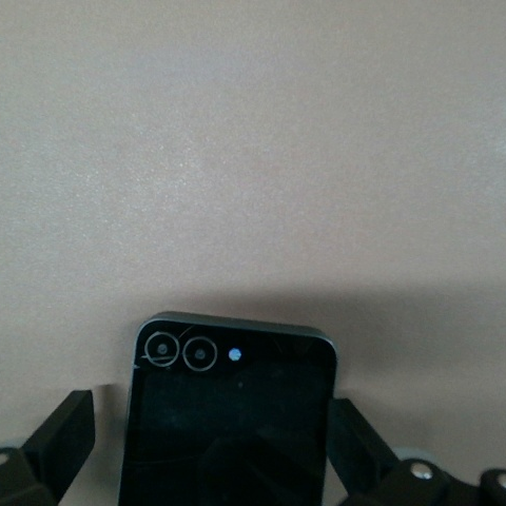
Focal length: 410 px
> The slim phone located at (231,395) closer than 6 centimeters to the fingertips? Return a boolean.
True
